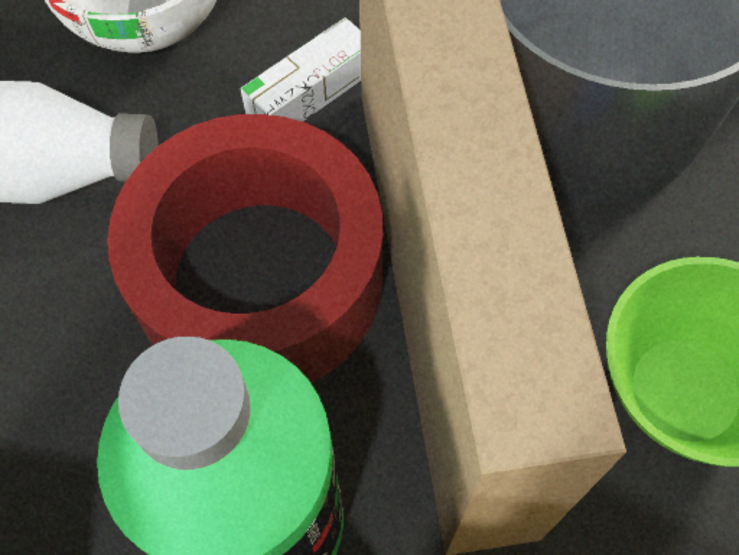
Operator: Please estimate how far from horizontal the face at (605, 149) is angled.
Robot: About 88 deg.
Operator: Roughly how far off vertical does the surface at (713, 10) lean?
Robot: About 3 deg.
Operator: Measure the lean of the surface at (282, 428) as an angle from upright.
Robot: About 33 deg.
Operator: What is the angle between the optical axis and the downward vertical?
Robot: About 26 deg.
